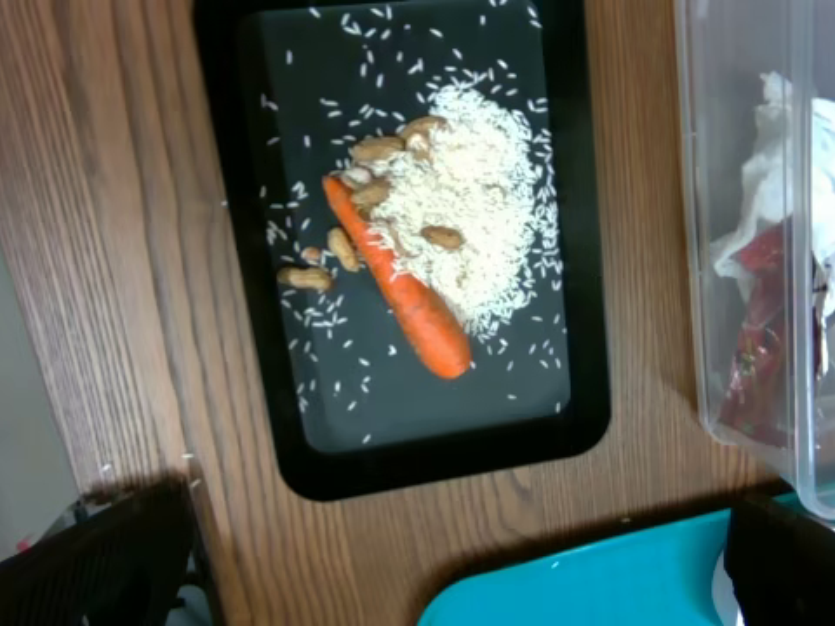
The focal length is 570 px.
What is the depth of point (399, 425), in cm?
34.1
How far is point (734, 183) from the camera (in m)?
0.323
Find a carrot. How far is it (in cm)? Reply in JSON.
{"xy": [434, 331], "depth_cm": 31.0}
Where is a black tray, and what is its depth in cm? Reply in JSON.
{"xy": [434, 428], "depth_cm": 34.5}
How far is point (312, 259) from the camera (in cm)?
31.2
